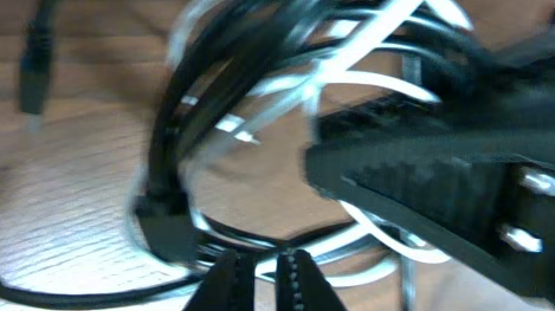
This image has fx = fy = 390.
What's the overall length of the black plug at (36, 60)? Tell me briefly.
Answer:
close to 49 millimeters
Give me the depth of the black plug at (36, 60). Answer in a sentence.
Answer:
That's 180 millimeters.
